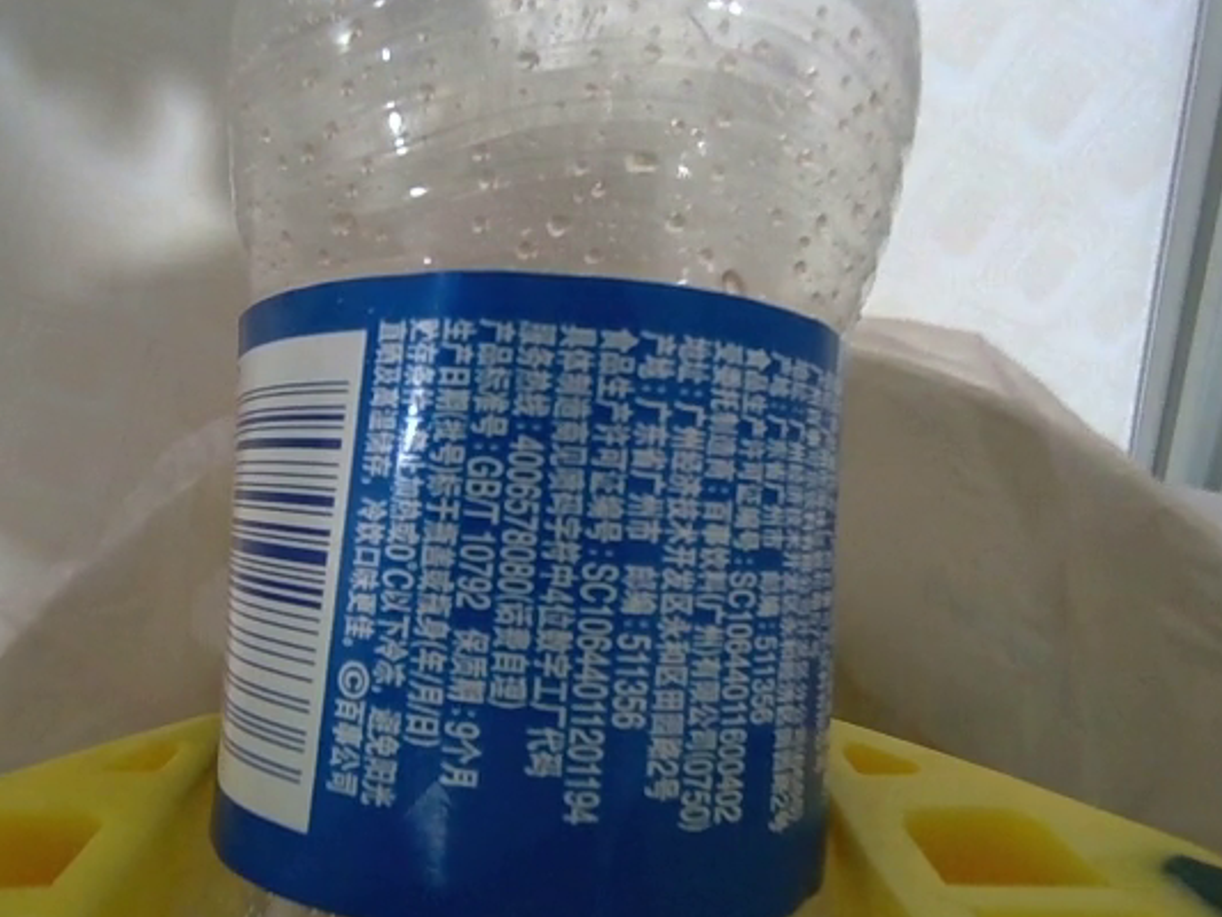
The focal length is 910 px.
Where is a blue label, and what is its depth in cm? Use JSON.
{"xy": [528, 686], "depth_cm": 5.9}
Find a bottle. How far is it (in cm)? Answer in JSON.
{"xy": [574, 122], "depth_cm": 7.4}
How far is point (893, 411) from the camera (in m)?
0.19
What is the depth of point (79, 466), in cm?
34.3
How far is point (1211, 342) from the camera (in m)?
0.35
